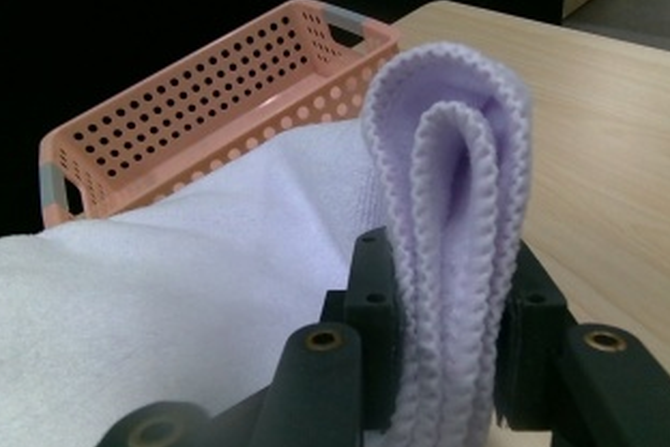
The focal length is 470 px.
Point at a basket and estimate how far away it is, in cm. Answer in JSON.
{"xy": [275, 78], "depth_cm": 52.9}
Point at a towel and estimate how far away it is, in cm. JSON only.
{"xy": [134, 308], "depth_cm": 11.1}
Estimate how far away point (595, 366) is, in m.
0.064
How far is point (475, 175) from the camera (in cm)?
8.2
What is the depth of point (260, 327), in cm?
12.3
